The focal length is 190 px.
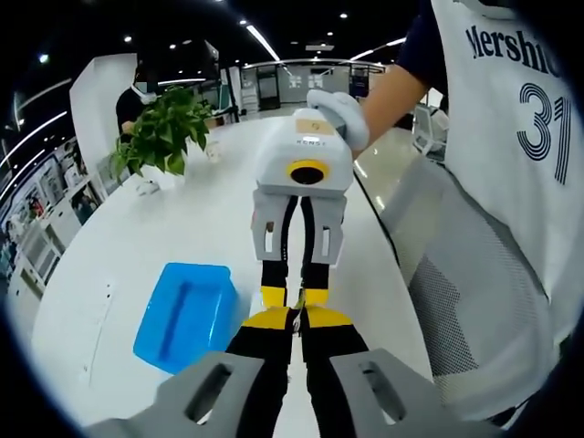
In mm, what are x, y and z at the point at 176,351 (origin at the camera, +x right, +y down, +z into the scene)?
(-173, 192, 193)

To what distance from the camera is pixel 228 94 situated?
141.5 cm

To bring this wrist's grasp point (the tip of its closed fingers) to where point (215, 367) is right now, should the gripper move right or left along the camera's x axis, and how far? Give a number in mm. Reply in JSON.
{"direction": "left", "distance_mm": 30}

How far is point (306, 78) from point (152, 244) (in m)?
6.476

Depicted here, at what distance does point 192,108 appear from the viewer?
0.481 metres

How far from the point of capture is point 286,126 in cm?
11.3

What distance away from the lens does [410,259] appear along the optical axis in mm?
313

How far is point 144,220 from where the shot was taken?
1.508 feet

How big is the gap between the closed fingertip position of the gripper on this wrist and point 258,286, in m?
0.190

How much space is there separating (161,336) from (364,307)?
1.022ft

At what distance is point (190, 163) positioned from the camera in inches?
30.76

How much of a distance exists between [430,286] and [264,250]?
28.9 cm

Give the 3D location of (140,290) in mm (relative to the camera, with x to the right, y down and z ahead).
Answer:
(-305, 139, 273)

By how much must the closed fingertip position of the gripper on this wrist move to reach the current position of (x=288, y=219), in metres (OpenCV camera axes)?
(-0.009, -0.059, 0.057)

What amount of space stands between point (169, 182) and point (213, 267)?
1.673 feet

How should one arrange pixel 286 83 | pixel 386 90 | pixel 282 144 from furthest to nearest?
pixel 286 83
pixel 386 90
pixel 282 144

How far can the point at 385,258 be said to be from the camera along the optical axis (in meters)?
0.309

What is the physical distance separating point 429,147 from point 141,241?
230.4 cm

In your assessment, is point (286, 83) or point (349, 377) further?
point (286, 83)

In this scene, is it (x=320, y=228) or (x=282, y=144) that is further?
(x=320, y=228)

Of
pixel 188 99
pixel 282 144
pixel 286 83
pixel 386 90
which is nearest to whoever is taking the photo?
pixel 282 144

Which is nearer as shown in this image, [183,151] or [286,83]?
[183,151]

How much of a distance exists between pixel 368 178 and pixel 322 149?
2246mm

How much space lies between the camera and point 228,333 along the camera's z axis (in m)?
0.226

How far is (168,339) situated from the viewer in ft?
0.671

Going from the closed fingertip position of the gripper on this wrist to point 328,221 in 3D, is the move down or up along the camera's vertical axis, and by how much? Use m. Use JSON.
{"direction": "up", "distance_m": 0.058}

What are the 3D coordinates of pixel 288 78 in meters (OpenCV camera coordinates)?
(-0.192, -4.533, 4.924)
